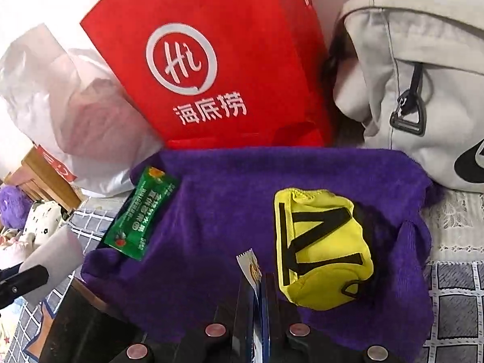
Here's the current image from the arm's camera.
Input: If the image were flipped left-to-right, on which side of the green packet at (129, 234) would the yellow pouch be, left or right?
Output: left
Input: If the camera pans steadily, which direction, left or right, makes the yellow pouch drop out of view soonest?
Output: left
